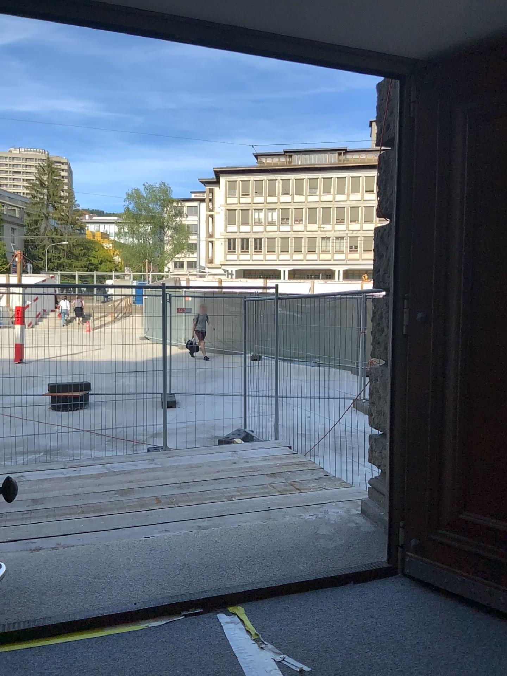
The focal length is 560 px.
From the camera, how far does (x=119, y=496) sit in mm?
4406

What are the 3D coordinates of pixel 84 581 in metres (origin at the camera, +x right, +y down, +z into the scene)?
(-0.91, 1.36, 3.07)

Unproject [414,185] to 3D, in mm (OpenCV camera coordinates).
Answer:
(898, -808, 3121)

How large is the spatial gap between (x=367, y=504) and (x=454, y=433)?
4.62 ft

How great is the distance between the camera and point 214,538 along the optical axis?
365 centimetres

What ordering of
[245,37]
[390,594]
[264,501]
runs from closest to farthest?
[245,37] < [390,594] < [264,501]

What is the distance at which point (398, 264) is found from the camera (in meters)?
3.28

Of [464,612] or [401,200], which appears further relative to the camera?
[401,200]

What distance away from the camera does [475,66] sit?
285 cm

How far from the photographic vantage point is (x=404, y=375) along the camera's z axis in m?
3.25

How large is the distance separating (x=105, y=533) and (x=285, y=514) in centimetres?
126

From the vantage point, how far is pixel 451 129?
2.95 m

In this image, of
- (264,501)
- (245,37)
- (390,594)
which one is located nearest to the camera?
(245,37)

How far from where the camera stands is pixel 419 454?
3139mm

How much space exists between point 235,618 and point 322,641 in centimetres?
44

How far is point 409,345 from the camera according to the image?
10.5 feet

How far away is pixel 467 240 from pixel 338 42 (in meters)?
1.22

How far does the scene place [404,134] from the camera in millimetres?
3150

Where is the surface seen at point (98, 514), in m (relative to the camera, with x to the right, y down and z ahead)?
(-1.11, 1.33, 4.05)

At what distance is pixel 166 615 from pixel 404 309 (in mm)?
2064

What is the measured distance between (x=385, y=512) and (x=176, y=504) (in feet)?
5.27
